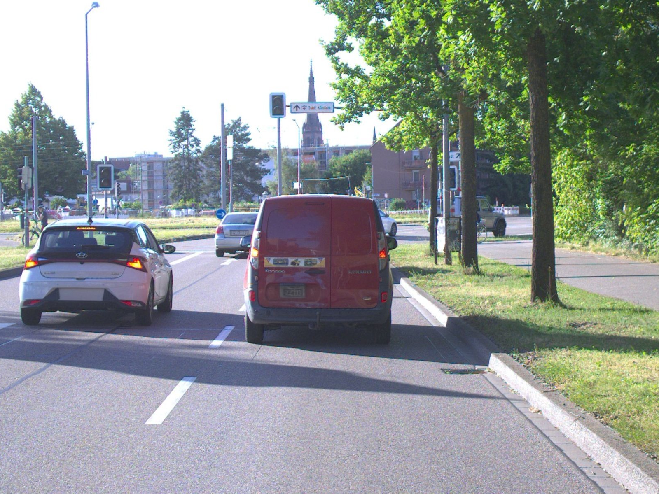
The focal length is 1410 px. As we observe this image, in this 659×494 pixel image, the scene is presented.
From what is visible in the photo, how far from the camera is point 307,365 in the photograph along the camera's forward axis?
14.7 metres

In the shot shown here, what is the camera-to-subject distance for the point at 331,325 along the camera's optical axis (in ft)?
52.0

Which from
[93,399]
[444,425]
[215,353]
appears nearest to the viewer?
[444,425]

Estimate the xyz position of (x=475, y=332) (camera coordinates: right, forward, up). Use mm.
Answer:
(1806, 17425, -1045)

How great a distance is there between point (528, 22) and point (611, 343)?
13.8 ft

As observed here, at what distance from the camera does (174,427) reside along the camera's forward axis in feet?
34.0

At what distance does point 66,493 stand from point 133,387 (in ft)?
15.7

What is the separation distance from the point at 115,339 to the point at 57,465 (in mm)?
8674

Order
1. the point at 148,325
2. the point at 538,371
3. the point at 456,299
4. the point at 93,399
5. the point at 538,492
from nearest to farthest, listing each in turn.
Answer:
the point at 538,492, the point at 93,399, the point at 538,371, the point at 148,325, the point at 456,299

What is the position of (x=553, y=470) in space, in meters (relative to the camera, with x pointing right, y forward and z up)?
(1.39, 8.77, -1.38)

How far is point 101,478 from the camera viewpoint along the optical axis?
27.3ft

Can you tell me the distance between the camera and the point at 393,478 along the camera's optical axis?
333 inches

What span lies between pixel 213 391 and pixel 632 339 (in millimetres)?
6157

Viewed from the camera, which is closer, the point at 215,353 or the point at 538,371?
the point at 538,371

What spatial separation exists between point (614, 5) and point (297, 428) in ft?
35.5

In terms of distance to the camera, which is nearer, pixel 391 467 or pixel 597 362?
pixel 391 467

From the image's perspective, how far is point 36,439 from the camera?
9.70m

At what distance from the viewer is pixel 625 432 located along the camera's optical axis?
9.18 m

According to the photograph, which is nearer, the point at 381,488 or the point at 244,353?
the point at 381,488

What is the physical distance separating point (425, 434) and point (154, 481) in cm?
256

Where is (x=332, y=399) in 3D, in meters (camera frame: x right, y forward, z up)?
(0.02, 11.99, -1.29)

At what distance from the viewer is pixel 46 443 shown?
9.59 m

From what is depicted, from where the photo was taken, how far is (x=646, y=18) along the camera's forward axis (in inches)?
731
